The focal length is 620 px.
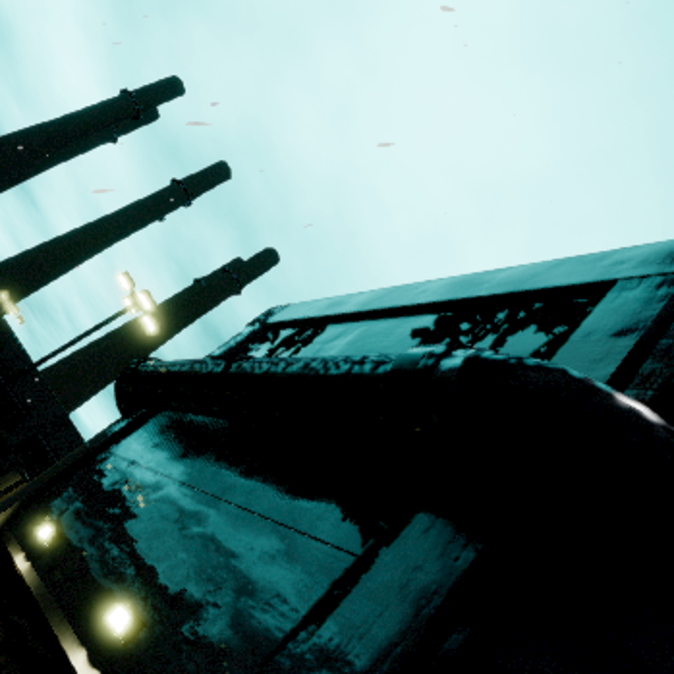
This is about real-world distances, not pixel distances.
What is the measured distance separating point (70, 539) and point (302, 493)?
486 cm

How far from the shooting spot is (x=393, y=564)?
226 inches

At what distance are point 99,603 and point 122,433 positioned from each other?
6292 millimetres

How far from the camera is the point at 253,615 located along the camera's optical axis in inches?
254

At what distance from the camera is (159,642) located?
6.84m

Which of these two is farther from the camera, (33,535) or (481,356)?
(33,535)

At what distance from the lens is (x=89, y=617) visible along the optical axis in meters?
8.02

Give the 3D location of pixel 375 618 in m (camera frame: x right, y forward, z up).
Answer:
(0.31, 5.28, -2.23)

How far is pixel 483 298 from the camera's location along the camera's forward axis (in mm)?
10366

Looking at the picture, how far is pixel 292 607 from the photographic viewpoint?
247 inches

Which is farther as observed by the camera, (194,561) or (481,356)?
(194,561)

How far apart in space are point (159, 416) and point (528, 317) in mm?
8997

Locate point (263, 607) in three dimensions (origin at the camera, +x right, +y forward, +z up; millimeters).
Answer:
(-732, 6485, -2644)

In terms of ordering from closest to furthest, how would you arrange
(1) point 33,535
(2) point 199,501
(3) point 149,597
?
1. (3) point 149,597
2. (2) point 199,501
3. (1) point 33,535

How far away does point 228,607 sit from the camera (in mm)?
6771

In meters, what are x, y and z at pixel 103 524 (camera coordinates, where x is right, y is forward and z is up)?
(-3.83, 10.44, -3.01)

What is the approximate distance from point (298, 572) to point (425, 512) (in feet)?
5.11

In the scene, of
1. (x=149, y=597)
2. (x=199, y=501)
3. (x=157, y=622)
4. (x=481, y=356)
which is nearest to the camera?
(x=481, y=356)

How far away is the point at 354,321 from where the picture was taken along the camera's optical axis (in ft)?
44.2

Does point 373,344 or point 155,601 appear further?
point 373,344

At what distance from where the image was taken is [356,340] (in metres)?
12.3

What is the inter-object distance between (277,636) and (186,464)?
5.38 m

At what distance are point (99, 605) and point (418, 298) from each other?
719cm
